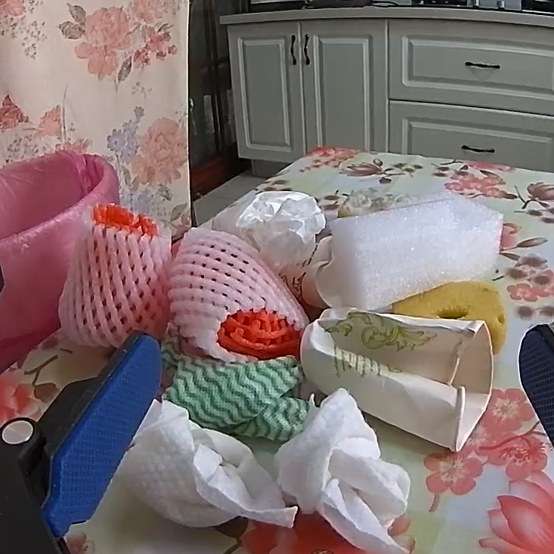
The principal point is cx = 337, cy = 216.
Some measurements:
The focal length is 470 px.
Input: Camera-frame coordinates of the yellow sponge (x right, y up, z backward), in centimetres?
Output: (6.6, -5.4, -26.6)
